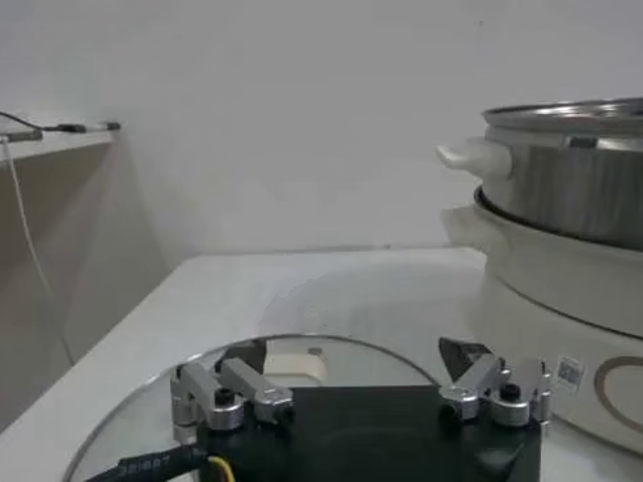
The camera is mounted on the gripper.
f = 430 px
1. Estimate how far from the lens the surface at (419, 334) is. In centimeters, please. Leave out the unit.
44.7
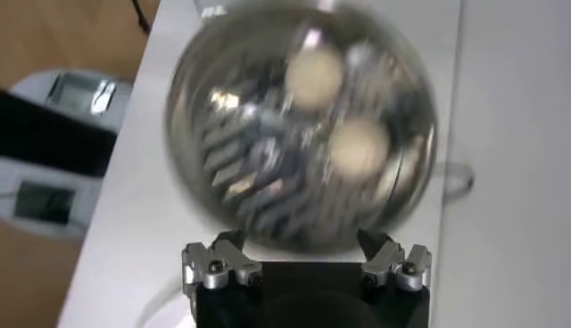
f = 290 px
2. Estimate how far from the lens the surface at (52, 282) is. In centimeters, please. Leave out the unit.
116.4
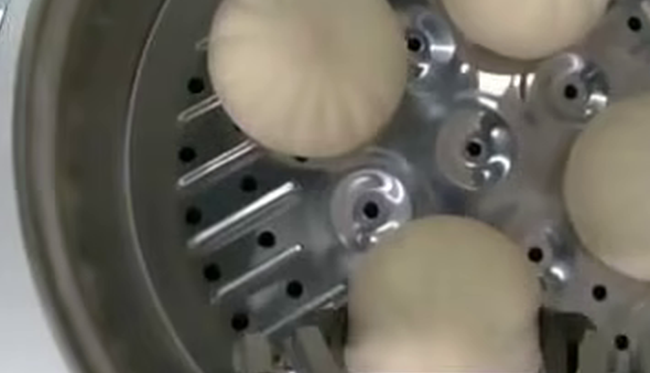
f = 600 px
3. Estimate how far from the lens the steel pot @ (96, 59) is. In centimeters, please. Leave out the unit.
21.7
